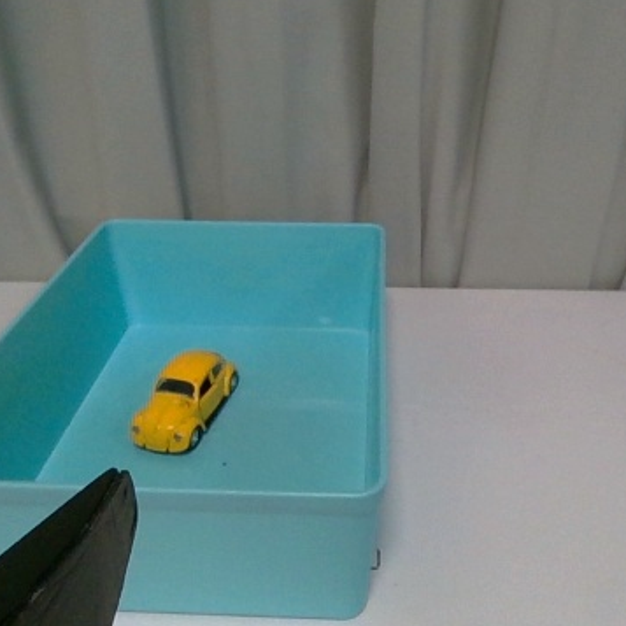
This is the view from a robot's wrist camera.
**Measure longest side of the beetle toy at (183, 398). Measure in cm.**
Maybe 8.2 cm.

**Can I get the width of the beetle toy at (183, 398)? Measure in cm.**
Just about 4.3 cm.

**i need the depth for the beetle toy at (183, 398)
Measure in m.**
Approximately 0.472 m.

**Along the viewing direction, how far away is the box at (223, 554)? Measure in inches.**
It's roughly 13.6 in from the lens.

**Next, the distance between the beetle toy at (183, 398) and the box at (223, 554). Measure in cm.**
Approximately 15.0 cm.

